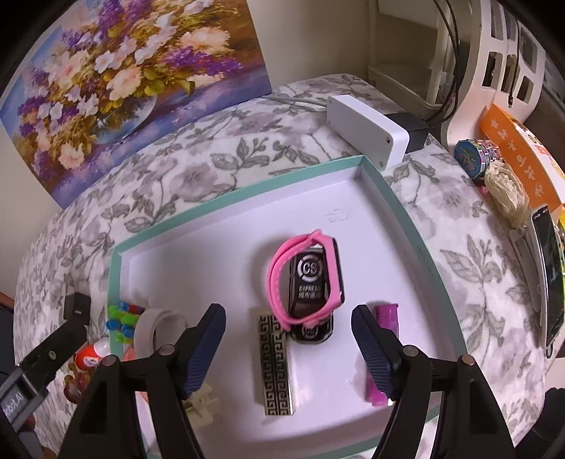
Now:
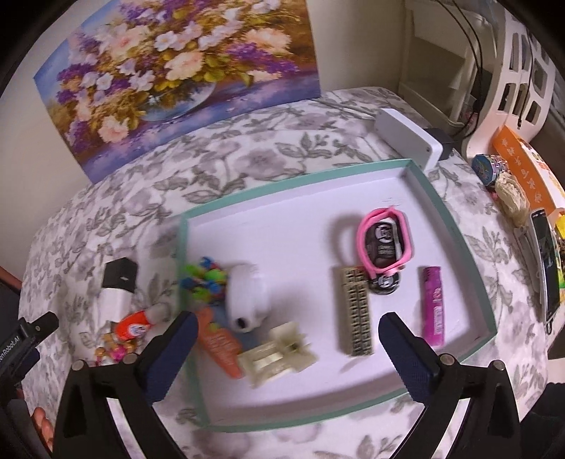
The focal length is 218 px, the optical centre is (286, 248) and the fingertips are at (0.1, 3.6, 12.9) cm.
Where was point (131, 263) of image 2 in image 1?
[83, 297]
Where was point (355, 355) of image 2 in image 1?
[270, 414]
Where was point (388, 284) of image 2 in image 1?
[314, 334]
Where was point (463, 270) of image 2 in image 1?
[433, 302]
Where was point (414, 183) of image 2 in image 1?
[370, 186]
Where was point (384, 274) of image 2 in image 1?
[303, 325]
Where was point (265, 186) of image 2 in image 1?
[190, 210]
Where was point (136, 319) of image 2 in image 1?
[88, 352]
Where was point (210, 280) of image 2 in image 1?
[125, 324]
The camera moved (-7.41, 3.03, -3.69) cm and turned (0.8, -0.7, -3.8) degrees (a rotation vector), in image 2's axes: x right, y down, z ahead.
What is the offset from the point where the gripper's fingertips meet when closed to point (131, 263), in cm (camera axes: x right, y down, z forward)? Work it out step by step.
In image 1: (83, 297)
Lens distortion: too large to triangulate
Estimated depth ≈ 23.0 cm
Right of the camera ≈ -20.1 cm
Down from the camera ≈ 2.0 cm
From the fingertips = (right, down, depth) - fingertips = (-20.1, 2.0, 23.0) - (0.1, 3.6, 12.9) = (-20.2, -1.6, 10.1) cm
If I closed now, would that point be between the fingertips? no
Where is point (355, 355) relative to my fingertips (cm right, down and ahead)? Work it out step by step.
In image 1: (270, 414)
Lens distortion: too large to triangulate
Estimated depth ≈ 15.6 cm
Right of the camera ≈ 5.6 cm
Down from the camera ≈ 8.8 cm
From the fingertips = (right, down, depth) - fingertips = (5.6, 8.8, 15.6) - (0.1, 3.6, 12.9) = (5.5, 5.2, 2.7) cm
If I closed now, would that point be between the fingertips? no
